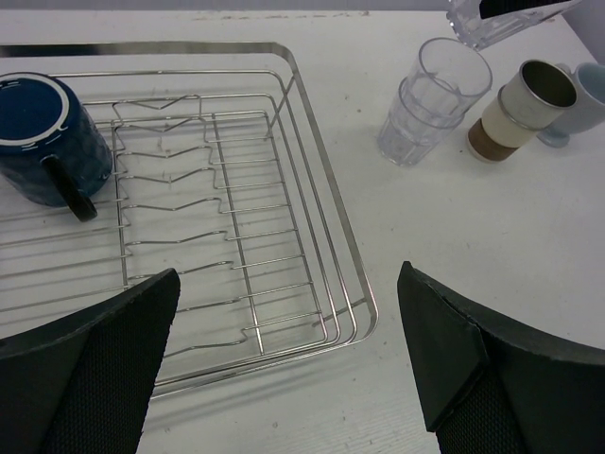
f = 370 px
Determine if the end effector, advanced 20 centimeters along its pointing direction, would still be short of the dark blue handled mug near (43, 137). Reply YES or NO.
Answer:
NO
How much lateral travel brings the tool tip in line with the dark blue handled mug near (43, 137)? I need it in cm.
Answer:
19.3 centimeters to the left
